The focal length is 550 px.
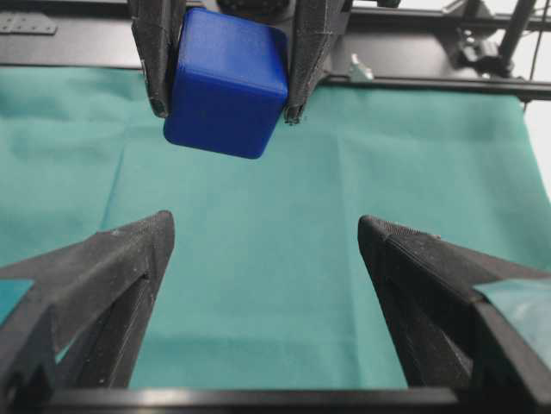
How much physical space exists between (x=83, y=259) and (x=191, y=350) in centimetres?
35.6

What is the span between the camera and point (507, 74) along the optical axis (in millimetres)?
726

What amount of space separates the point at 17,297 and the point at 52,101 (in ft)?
1.955

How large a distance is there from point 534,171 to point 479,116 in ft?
0.320

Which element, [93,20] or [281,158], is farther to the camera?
[93,20]

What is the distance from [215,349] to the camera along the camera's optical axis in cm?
45.4

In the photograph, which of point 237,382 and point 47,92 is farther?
point 47,92

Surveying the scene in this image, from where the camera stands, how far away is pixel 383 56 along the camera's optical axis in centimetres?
73.8

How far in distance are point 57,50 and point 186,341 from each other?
0.456 meters

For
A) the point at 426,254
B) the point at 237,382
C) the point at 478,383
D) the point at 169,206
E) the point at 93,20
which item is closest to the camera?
the point at 478,383

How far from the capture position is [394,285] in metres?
0.140

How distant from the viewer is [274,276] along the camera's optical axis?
50.4 cm

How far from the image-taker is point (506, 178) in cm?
60.1

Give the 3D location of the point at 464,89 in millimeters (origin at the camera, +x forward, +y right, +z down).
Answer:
(688, 250, -144)

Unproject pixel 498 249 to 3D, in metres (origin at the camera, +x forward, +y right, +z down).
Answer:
(0.539, 0.229, 0.045)

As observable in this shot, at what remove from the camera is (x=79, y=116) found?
625 millimetres

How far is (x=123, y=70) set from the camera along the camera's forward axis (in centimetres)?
67.2

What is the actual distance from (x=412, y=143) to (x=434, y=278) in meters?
0.544

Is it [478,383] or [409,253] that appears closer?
[478,383]

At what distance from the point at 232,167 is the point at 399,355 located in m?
0.467

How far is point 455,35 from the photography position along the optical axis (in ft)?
2.571

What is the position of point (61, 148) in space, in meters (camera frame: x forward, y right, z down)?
(0.591, -0.221, -0.059)

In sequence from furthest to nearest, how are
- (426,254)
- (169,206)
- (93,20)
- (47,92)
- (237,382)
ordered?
1. (93,20)
2. (47,92)
3. (169,206)
4. (237,382)
5. (426,254)
